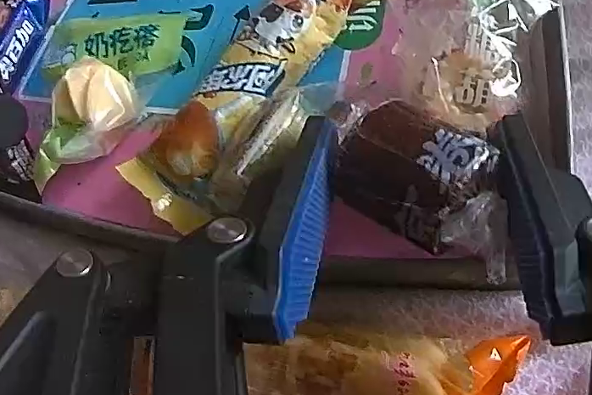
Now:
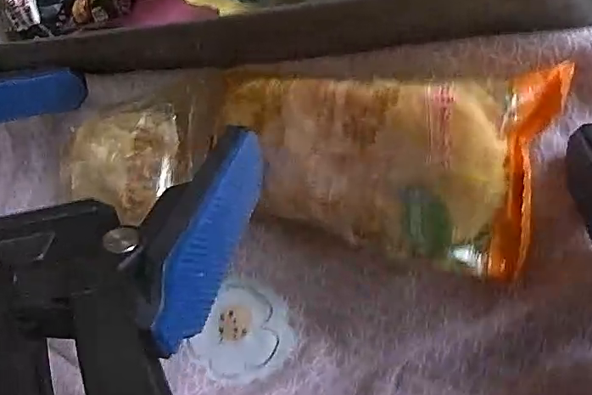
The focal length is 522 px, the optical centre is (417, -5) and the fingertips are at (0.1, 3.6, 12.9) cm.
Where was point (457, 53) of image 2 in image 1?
[412, 308]
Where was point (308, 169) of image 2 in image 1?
out of view
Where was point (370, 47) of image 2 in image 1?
[321, 284]
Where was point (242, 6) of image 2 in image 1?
[177, 204]
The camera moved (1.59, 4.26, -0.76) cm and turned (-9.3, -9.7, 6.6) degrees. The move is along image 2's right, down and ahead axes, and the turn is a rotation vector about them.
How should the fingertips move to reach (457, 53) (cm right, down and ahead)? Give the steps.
In image 1: (412, 308)
Lens distortion: too large to triangulate
Depth by eye: about 13.0 cm
Right of the camera = (x - centre x) * depth / focal length = (457 - 417) * 13.0 / 522 = 1.0 cm
Down from the camera = (y - centre y) * depth / focal length = (53 - (-5)) * 13.0 / 522 = 1.4 cm
From the fingertips = (right, down, depth) - fingertips = (1.0, 1.4, 13.0) - (0.1, 3.6, 12.9) = (0.9, -2.2, 0.1) cm
Between the fingers? no
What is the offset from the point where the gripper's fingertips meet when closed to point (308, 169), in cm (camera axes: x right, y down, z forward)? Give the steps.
In image 1: out of view, so can't triangulate
Depth by eye: about 11.4 cm
Right of the camera: about -2.5 cm
Down from the camera: about 4.0 cm
From the fingertips = (right, down, depth) - fingertips = (-2.5, 4.0, 11.4) - (0.1, 3.6, 12.9) = (-2.6, 0.4, -1.5) cm
Between the fingers? maybe
